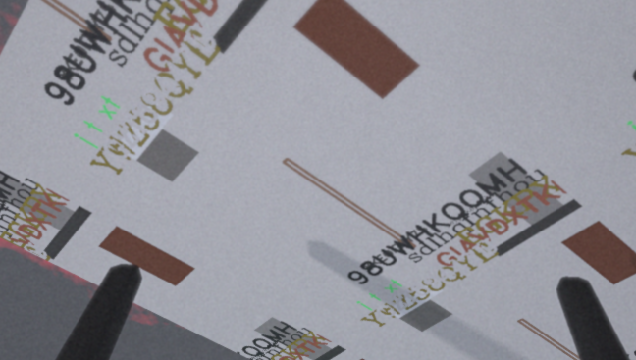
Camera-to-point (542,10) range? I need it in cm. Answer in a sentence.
Point (542,10) sits 12.1 centimeters from the camera.
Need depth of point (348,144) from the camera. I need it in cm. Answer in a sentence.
Point (348,144) appears at a camera distance of 15.2 centimeters.
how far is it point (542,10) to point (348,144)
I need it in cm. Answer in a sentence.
The direct distance between point (542,10) and point (348,144) works out to 6.1 centimeters.
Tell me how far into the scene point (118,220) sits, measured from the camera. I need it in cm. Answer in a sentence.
Point (118,220) sits 18.1 centimeters from the camera.
